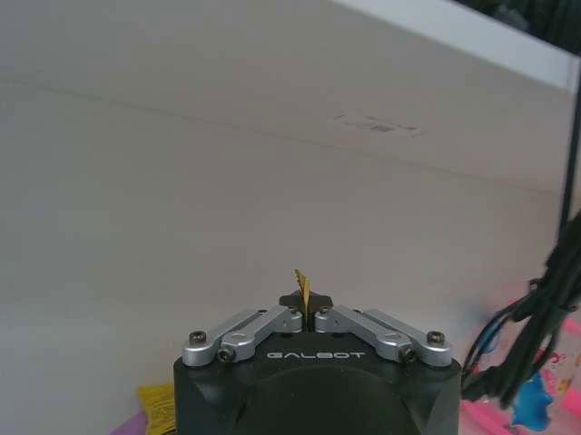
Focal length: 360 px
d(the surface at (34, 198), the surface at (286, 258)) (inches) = 10.4
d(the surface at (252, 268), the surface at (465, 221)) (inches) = 13.7
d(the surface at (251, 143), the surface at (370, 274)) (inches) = 9.3
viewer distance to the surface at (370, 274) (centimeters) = 48.2
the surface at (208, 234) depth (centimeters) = 39.6
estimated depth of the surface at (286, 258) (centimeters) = 43.1
